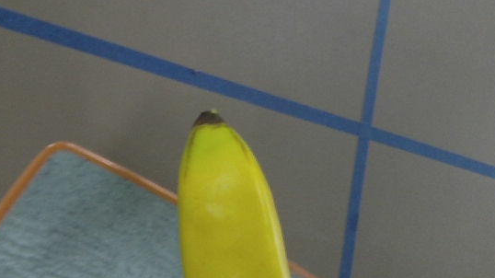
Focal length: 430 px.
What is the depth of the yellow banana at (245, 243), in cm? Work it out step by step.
Real span ≈ 3.8 cm
Edges: (181, 249), (283, 240)
Span in pixels = sqrt((283 - 181)^2 + (249 - 240)^2) = 102 px
Depth = focal length * real span / span in pixels = 430 * 3.8 / 102 = 16.0 cm
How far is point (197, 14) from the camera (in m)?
0.261
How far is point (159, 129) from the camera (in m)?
0.250
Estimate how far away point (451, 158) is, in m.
0.343
